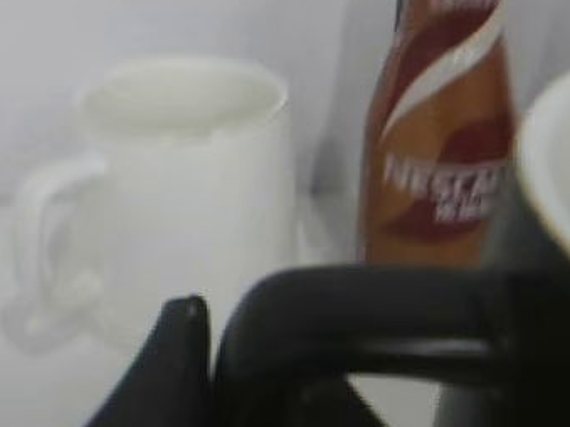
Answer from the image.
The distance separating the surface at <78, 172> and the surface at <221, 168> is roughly 0.049 metres.
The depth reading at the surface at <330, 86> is 0.405 metres.
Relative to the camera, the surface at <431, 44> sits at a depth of 0.298 metres.
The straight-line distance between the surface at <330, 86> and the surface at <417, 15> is 0.109 metres.
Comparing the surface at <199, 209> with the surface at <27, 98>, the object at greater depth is the surface at <27, 98>.
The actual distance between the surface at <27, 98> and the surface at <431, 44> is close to 0.195 metres.
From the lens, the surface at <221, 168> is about 0.280 metres away.
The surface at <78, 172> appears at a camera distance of 0.277 metres.
